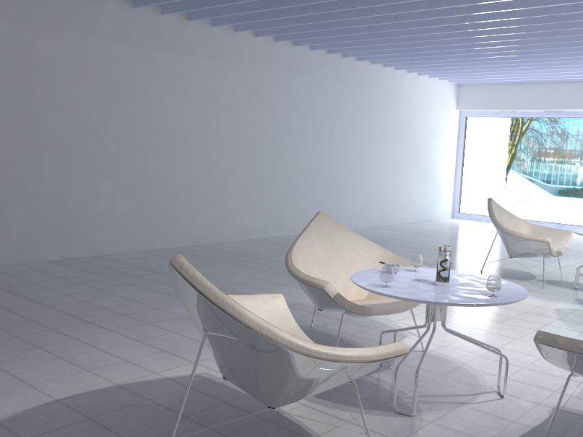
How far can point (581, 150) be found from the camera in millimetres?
11993

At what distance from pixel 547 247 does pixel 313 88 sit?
4.03m

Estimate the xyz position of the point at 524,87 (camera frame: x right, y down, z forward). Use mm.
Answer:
(3964, -2233, 10867)

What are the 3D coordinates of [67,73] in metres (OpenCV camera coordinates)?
(-2.07, -1.34, 5.93)

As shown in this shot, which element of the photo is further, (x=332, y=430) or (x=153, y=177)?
(x=153, y=177)

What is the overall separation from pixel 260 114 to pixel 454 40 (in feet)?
8.06

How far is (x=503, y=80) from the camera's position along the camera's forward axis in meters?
10.7

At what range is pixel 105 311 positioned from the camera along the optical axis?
4.28 m

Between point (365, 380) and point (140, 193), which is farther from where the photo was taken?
point (140, 193)

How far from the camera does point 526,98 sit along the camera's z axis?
1086 cm

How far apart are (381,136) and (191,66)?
388 cm

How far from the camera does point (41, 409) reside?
2.69 metres

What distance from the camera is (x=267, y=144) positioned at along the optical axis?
26.4ft

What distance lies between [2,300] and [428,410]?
10.1 ft

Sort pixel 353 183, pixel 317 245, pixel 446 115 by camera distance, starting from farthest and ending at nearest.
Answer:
pixel 446 115, pixel 353 183, pixel 317 245

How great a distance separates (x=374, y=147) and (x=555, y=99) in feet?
10.8

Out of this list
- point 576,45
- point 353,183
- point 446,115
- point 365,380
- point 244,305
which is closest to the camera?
point 244,305

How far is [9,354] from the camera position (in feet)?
11.0

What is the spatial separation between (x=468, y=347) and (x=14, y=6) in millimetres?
4610

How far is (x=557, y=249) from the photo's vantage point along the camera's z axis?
614 centimetres

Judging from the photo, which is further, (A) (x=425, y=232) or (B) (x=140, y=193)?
(A) (x=425, y=232)

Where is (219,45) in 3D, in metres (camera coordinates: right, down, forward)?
(-0.82, -1.96, 7.27)

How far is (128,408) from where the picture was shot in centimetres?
274
